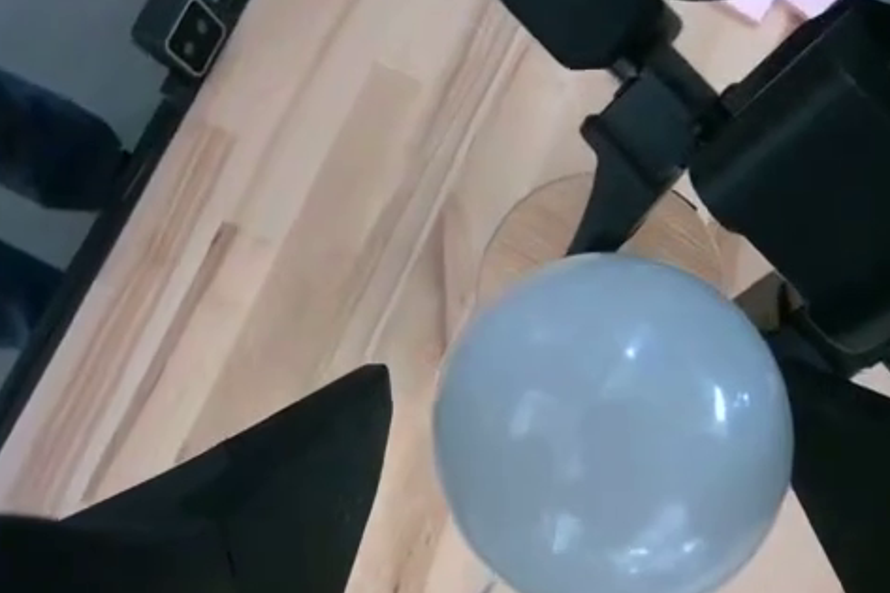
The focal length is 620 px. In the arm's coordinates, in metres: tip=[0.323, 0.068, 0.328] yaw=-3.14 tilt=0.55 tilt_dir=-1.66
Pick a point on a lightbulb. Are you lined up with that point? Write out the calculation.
Lightbulb: pixel (610, 433)
Going straight down, the gripper lands at: (596, 392)
Gap right in the image ≈ -0.001 m
Gap up in the image ≈ -0.006 m
Image right, in the arm's axes = (cos(yaw), sin(yaw)) = (cos(-3.14), sin(-3.14)) = (-1.000, -0.002)
Image up, in the arm's axes = (-sin(yaw), cos(yaw)) = (0.002, -1.000)
Move = gap right * image right + gap up * image up = -0.001 * (-1.000, -0.002) + (-0.006) * (0.002, -1.000) = (0.001, 0.006) m
Goal = tip + move = (0.323, 0.068) + (0.001, 0.006) = (0.324, 0.074) m
Distance to move = sqrt(0.001^2 + 0.006^2) = 0.006 m
Lined up (within 0.02 m)? 0.006 < 0.02, so yes
